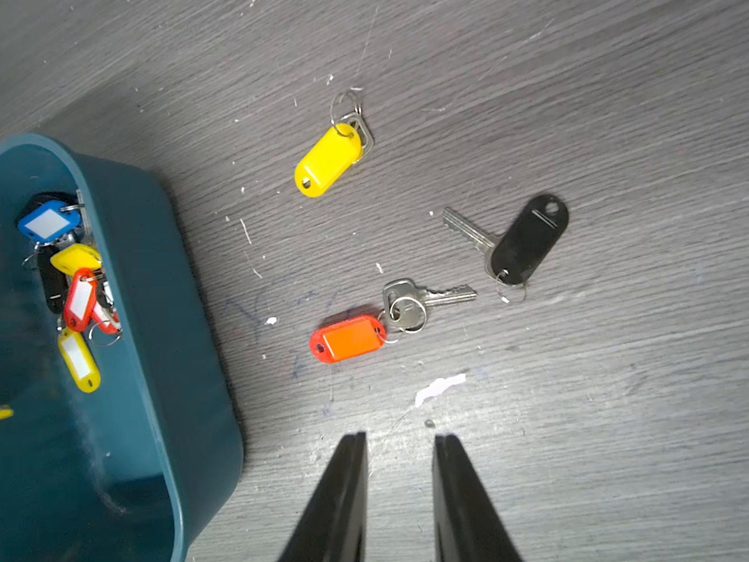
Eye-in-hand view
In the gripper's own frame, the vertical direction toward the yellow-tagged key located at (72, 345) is down.
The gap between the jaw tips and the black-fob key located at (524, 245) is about 5.1 in.
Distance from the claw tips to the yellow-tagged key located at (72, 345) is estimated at 12.5 in.
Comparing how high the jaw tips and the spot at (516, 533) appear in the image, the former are higher.
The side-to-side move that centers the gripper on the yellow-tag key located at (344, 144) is 1.6 in left.
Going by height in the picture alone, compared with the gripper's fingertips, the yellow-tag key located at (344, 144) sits higher.
